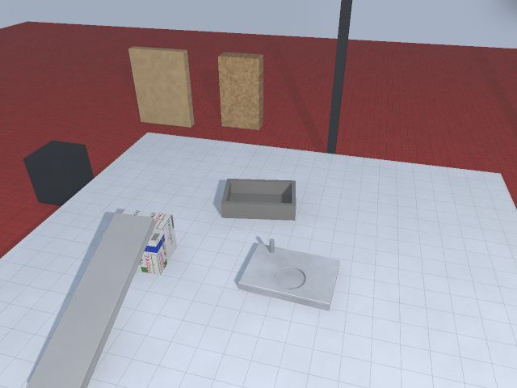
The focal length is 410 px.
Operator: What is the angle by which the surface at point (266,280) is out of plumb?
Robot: 90°
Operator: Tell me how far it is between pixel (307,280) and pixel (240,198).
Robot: 20 cm
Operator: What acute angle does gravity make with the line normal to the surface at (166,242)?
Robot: 90°
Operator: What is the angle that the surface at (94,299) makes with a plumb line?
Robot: 72°
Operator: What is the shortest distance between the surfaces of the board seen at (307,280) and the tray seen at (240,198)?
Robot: 7 cm
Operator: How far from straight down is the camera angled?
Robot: 57°
